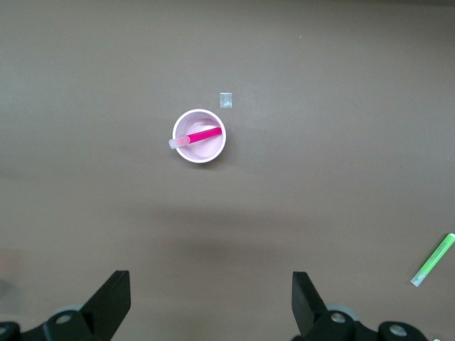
Sideways move to line up with the marker @ 200,136, please. I need it in cm. No need to be exact.
left: 4 cm
Determine the axial distance between the fingertips and the marker @ 200,136. I need it in cm. No need to be exact.
34 cm
vertical gripper-frame offset to the marker @ 200,136? I need it in cm. No need to be exact.
up: 10 cm
